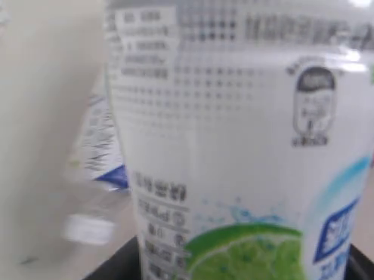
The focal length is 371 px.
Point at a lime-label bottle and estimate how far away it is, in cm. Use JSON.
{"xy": [249, 151], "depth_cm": 6.7}
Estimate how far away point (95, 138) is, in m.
0.258
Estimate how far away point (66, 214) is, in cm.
29.4
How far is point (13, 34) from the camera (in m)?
0.305
